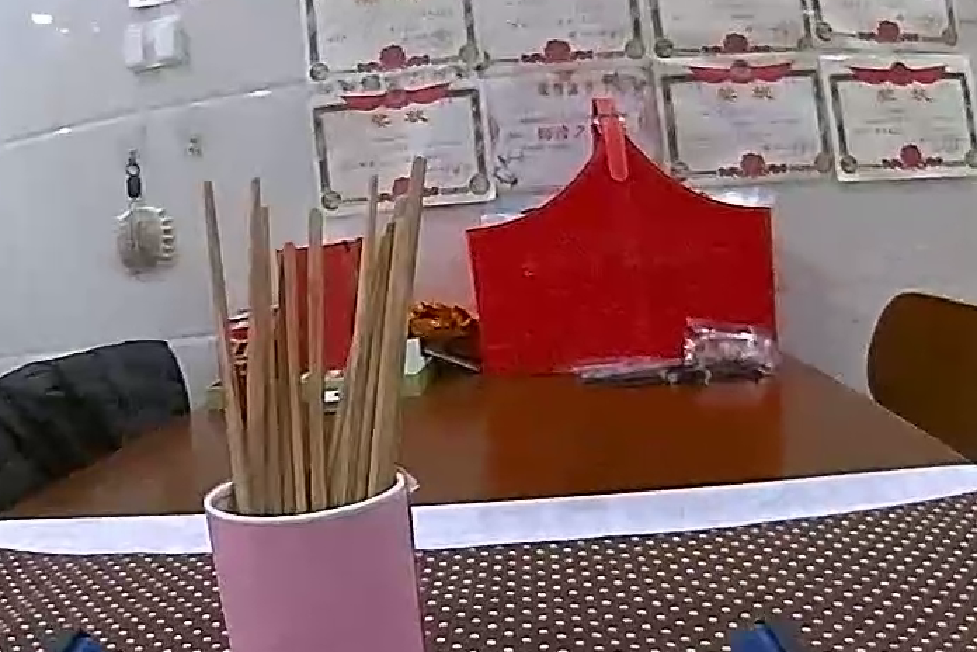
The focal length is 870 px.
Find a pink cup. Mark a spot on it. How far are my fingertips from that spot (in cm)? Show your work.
Where the fingertips would meet: at (429, 635), depth ≈ 12.9 cm
Pink cup: at (319, 592), depth ≈ 30.2 cm
Forward = object depth − fingertip depth = 30.2 − 12.9 = 17.3 cm
Right of the fingertips ≈ -3.8 cm
Down from the fingertips ≈ 3.3 cm
Straight-line distance = √(forward² + right² + down²) = √(17.3² + (-3.8)² + 3.3²) = 18.0 cm
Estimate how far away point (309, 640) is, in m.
0.305
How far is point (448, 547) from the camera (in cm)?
54.3
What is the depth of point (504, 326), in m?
1.156
